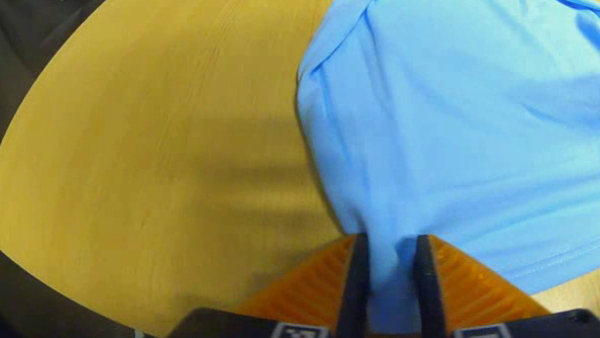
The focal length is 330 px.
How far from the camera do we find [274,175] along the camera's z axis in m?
0.182

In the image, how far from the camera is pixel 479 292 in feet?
0.295

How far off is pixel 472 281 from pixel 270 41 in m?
0.238

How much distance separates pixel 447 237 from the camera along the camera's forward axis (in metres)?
0.140

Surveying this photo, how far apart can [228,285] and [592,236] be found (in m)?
0.187

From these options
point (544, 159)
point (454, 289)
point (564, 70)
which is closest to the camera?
point (454, 289)

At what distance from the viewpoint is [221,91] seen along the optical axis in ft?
0.744

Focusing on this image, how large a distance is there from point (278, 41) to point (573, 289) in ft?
0.911

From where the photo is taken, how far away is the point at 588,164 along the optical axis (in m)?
0.128

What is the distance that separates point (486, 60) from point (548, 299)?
0.182 metres

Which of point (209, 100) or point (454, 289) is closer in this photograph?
point (454, 289)

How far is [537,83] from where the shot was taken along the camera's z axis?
164mm

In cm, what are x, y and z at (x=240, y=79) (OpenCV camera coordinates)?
(-4.6, -7.2, 22.9)

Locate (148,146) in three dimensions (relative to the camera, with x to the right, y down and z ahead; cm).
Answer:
(-11.0, -1.2, 21.5)

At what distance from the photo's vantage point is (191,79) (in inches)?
9.58

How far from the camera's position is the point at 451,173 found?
15.4 centimetres

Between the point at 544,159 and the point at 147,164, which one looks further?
the point at 147,164

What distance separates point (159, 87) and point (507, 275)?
279 mm

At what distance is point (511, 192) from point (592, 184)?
0.170 ft

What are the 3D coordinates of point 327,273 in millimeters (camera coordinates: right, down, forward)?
(8, 45, 117)

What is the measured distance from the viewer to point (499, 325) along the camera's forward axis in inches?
2.54

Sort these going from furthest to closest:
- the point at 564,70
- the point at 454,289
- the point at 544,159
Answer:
the point at 564,70
the point at 544,159
the point at 454,289

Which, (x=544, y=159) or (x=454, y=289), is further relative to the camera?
(x=544, y=159)
